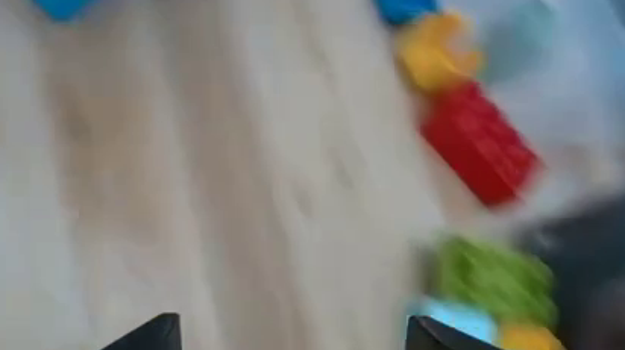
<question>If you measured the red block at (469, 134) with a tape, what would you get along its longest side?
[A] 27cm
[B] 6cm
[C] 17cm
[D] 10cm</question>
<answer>B</answer>
